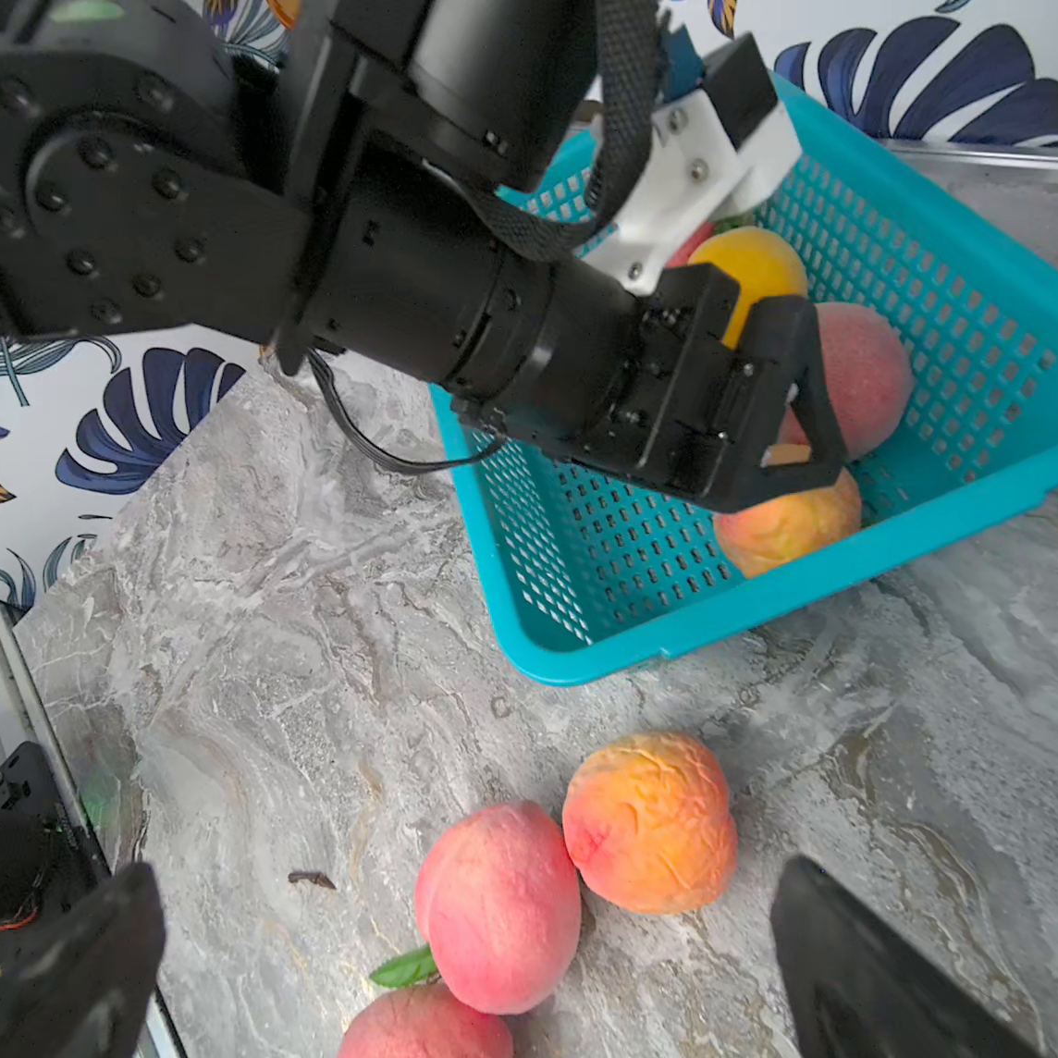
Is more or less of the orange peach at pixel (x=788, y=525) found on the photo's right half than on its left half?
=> More
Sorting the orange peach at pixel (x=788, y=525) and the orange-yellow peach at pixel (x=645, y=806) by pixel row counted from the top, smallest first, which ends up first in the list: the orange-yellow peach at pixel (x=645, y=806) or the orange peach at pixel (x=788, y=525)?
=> The orange peach
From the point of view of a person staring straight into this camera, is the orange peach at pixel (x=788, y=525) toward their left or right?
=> Left
